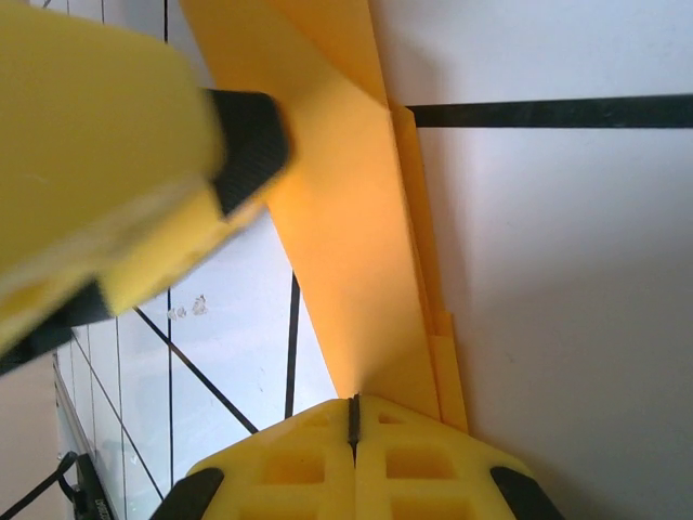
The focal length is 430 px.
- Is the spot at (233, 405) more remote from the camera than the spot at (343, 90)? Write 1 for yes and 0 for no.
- 1
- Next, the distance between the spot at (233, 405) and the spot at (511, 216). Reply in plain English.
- In the real scene, the spot at (233, 405) and the spot at (511, 216) are separated by 12.4 cm, point to point.
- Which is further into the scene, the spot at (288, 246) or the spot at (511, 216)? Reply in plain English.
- Comparing the spot at (511, 216) and the spot at (288, 246), the more distant object is the spot at (288, 246).
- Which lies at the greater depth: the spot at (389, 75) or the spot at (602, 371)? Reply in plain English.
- Given the spot at (389, 75) and the spot at (602, 371), the farther one from the lens is the spot at (389, 75).
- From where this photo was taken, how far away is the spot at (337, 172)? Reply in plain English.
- The z-distance from the camera to the spot at (337, 172) is 8.7 cm.
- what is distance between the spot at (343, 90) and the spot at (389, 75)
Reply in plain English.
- The distance from the spot at (343, 90) to the spot at (389, 75) is 1.0 cm.
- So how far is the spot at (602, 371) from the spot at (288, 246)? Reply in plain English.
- distance from the spot at (602, 371) to the spot at (288, 246) is roughly 7.1 cm
